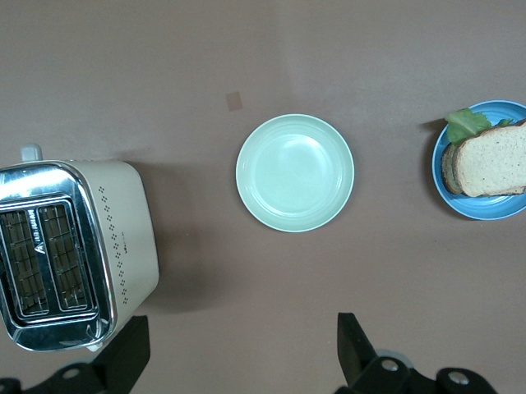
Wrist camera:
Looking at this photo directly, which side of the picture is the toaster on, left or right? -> left
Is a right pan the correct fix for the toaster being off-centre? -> no
